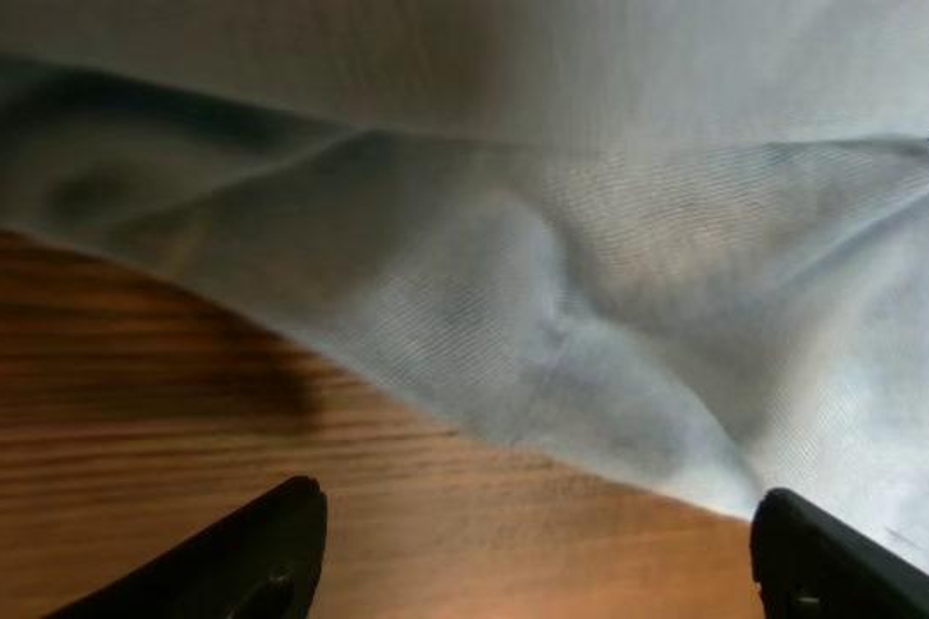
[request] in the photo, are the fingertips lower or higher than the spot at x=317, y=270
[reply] In the photo, the fingertips appear lower than the spot at x=317, y=270.
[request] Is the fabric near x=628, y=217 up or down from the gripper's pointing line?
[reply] It's up in the gripper's frame.
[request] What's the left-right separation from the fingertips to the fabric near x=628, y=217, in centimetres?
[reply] About 1.6 cm right, I think.
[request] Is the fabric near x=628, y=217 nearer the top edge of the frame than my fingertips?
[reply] Yes.
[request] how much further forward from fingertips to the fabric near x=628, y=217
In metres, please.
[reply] 0.025 m more.
